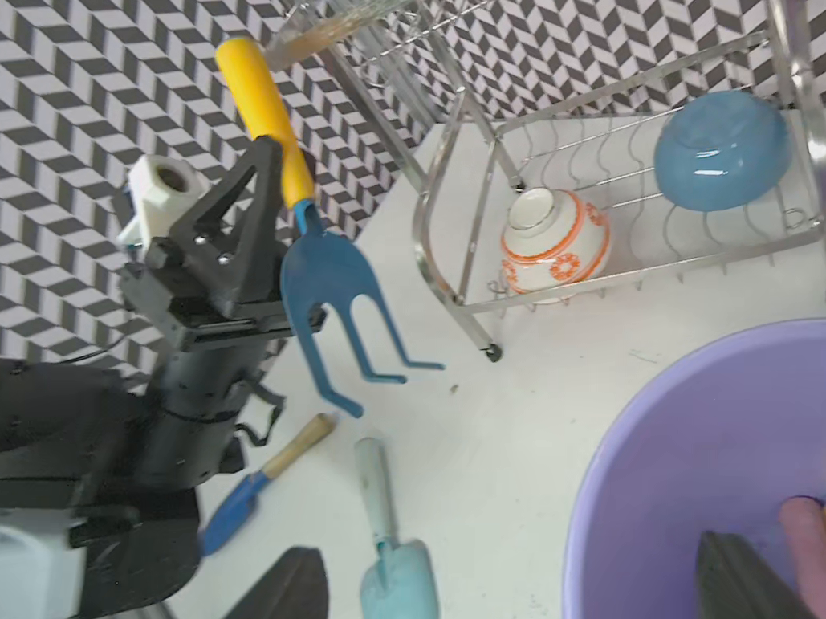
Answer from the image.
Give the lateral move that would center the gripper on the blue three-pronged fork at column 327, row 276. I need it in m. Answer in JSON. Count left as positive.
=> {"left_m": 0.086}
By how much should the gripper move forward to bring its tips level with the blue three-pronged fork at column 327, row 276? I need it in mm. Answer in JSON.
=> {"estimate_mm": 199}
